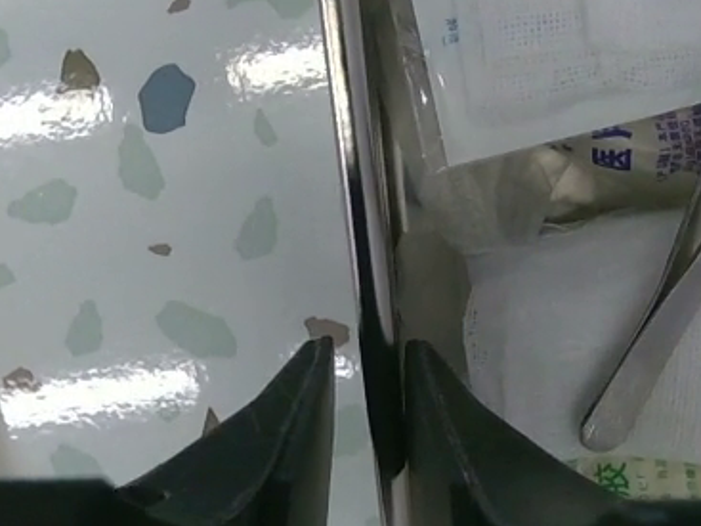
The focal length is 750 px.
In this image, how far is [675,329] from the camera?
0.442 ft

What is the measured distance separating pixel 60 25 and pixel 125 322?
0.069 meters

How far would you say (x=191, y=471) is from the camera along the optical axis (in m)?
0.083

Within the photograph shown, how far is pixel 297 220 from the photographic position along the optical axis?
0.175 m

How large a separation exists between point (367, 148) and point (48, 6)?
8.4cm

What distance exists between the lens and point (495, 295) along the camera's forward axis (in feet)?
0.484

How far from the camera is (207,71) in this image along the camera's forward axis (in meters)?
0.167

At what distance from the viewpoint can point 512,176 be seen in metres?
0.144

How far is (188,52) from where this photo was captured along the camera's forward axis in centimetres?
16.6

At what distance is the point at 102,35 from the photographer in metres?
0.166

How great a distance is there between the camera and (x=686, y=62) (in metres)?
0.122

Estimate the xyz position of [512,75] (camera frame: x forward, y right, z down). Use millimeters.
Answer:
(128, 28, -32)

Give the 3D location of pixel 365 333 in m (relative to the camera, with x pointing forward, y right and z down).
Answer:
(0.133, 0.003, 0.012)

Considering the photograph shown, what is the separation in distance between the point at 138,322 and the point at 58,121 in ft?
0.165

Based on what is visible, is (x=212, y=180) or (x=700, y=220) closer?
(x=700, y=220)

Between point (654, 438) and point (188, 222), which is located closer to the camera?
point (654, 438)

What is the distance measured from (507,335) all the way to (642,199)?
37 millimetres

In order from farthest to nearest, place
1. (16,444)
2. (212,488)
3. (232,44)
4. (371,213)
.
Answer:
(16,444) → (232,44) → (371,213) → (212,488)

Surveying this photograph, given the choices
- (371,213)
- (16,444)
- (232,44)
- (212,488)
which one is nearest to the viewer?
(212,488)

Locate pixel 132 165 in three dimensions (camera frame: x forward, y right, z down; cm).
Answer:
(17.4, -5.0, -2.2)

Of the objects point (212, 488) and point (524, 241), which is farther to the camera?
point (524, 241)

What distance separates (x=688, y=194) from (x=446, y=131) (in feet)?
0.157

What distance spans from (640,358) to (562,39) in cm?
5.9
